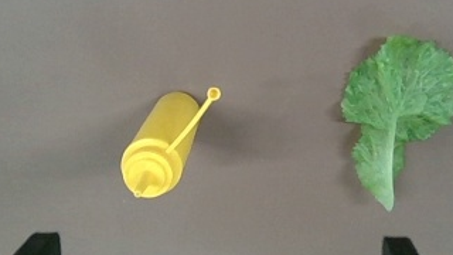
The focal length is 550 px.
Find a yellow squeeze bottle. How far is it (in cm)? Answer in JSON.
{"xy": [153, 160], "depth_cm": 41.4}
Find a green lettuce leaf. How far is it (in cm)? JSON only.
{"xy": [405, 91], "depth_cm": 53.8}
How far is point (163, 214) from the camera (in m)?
0.585
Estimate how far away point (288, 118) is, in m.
0.565
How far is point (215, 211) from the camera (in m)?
0.585
